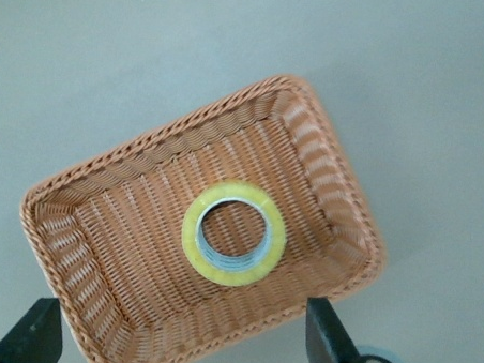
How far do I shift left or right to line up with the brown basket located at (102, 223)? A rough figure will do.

Left 5 inches

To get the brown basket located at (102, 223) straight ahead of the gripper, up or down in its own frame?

Down

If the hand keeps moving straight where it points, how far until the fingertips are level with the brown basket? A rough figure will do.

Approximately 13 inches

